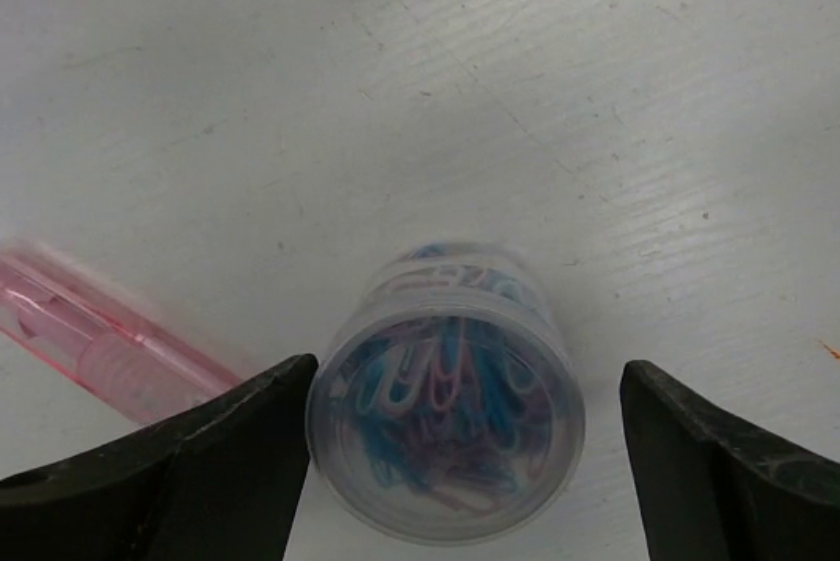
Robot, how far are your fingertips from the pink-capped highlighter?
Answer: 9.0 centimetres
